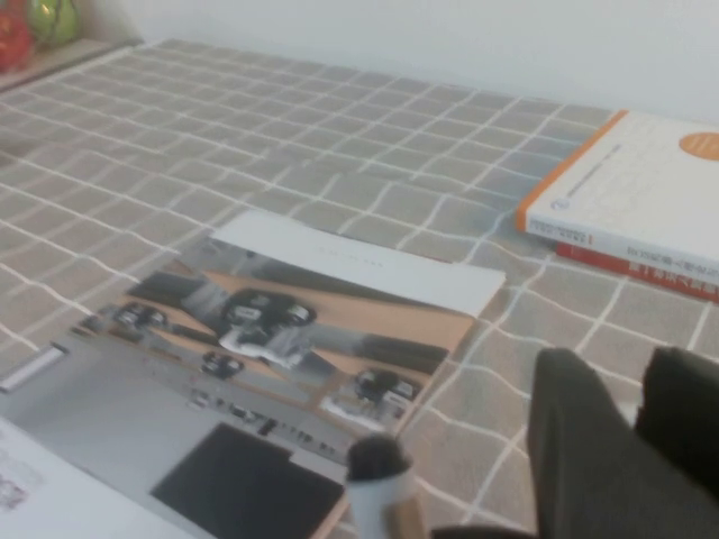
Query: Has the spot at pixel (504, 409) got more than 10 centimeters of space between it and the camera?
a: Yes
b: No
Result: a
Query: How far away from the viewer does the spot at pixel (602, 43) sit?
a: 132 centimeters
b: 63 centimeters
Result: b
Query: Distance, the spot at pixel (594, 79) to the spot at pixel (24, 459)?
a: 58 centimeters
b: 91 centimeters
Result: a
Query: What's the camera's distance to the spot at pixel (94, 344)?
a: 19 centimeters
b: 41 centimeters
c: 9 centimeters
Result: b
